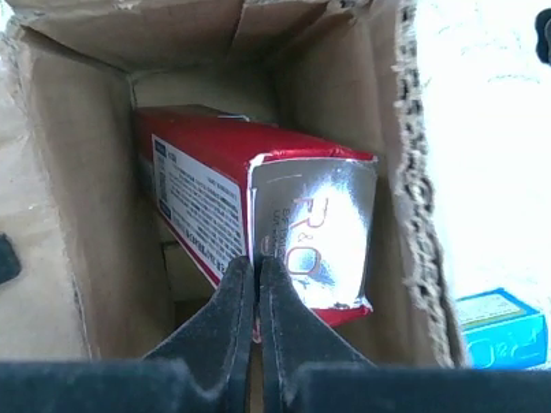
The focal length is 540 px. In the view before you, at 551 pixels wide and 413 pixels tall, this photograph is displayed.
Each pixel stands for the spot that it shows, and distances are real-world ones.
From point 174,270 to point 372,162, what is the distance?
23.5cm

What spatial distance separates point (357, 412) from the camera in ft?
0.105

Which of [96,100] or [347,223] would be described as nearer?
[347,223]

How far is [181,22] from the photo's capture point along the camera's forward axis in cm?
17.7

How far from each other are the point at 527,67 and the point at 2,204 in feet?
1.218

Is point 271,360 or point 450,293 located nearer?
point 271,360

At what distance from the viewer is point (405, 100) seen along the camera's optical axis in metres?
0.114

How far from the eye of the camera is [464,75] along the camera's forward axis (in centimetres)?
38.6

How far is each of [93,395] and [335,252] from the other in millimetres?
131

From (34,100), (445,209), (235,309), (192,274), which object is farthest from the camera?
(445,209)

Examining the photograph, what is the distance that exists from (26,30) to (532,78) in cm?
36.0

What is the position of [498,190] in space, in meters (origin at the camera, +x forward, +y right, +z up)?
(0.406, 0.168, 0.012)

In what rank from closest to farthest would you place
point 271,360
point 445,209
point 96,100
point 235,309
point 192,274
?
point 271,360 < point 235,309 < point 96,100 < point 192,274 < point 445,209

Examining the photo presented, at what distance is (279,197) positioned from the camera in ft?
0.501

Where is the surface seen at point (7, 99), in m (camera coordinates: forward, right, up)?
(0.144, -0.073, 0.029)

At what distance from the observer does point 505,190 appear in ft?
1.336

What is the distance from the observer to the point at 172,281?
0.365 meters

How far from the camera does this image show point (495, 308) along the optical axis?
1.335 ft

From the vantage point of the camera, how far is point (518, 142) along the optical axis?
40.2cm

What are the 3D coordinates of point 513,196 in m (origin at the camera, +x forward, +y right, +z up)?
(0.409, 0.180, 0.008)

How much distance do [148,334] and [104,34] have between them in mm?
139

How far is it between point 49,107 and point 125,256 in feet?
0.278

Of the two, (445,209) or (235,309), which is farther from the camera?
(445,209)
